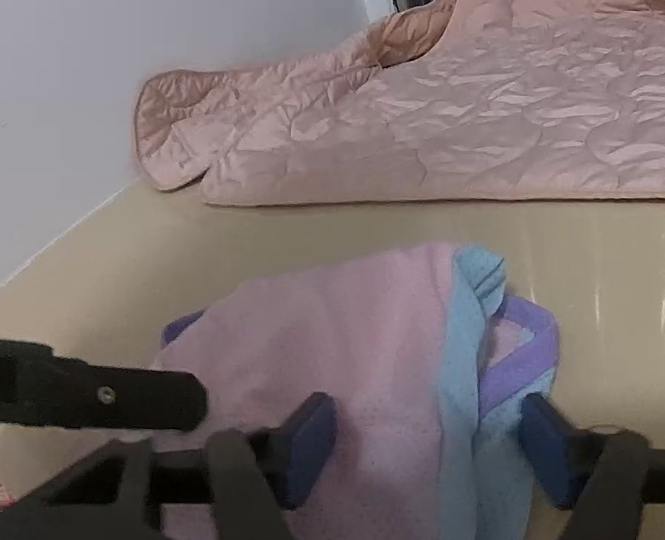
### Please tell me the depth of the spot seen at x=538, y=110 as seen from the camera.
37.4 cm

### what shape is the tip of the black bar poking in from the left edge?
blunt with rounded corners

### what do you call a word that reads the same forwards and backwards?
a palindrome

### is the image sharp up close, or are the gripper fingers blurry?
The gripper fingers at the bottom look soft and a bit blurry.

### Give me the direct distance from the spot seen at x=538, y=110 to the spot at x=71, y=354.
37.3 cm

### Nearer to camera: the spot at x=651, y=123, or the spot at x=583, y=320?
The spot at x=583, y=320

### dist the spot at x=651, y=123 to the spot at x=562, y=134?
6.3 cm

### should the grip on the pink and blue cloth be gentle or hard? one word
Gentle

